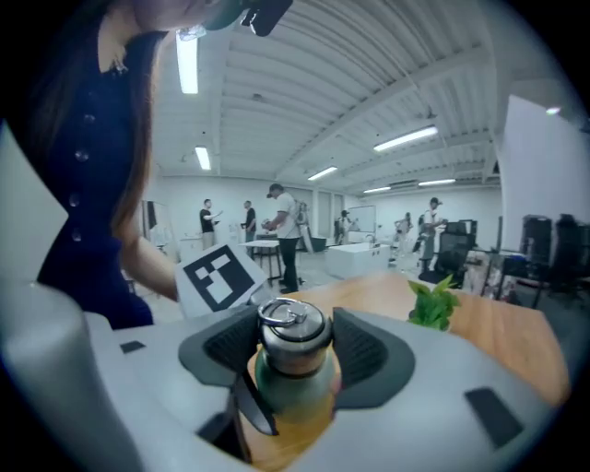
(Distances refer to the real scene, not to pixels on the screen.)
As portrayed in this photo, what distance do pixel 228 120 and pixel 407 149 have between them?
370.5 cm

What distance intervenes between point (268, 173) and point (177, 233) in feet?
11.062

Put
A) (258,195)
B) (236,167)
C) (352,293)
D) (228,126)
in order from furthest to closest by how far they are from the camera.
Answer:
(258,195), (236,167), (228,126), (352,293)

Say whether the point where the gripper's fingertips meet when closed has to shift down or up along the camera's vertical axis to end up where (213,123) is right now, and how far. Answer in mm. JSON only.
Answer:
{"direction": "up", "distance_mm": 1862}

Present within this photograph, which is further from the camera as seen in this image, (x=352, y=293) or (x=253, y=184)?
(x=253, y=184)

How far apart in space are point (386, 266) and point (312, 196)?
137.84 inches

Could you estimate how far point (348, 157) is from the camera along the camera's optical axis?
10.549 feet

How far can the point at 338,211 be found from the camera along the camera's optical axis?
17.248ft

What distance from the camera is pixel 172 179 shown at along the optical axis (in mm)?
3140

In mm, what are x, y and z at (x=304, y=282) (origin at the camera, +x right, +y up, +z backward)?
(159, -865, -2631)

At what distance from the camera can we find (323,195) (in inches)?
203.88

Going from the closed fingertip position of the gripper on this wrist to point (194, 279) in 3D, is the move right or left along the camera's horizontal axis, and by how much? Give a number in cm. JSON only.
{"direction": "left", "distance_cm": 8.0}

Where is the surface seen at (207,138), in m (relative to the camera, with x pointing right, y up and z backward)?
(-1.769, 1.988, -2.148)

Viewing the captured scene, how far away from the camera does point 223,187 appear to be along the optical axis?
3.876m

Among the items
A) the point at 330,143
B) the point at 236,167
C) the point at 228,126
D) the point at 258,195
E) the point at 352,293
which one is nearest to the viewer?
the point at 352,293

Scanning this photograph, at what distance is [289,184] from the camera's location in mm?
4872

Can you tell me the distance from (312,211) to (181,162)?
4486mm

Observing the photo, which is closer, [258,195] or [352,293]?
[352,293]

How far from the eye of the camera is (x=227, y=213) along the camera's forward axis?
396.2cm

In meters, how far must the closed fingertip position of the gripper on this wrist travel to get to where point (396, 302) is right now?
0.583

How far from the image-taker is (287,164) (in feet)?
11.878

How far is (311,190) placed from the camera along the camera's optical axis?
202.85 inches

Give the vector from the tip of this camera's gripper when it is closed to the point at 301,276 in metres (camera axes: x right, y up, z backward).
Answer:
(0.124, -0.774, -2.854)

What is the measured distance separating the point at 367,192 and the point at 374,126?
3307 mm

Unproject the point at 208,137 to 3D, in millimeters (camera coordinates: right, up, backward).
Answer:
(-1734, 1987, -2126)

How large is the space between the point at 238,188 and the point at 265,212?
46.64 inches

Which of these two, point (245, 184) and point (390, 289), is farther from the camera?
point (245, 184)
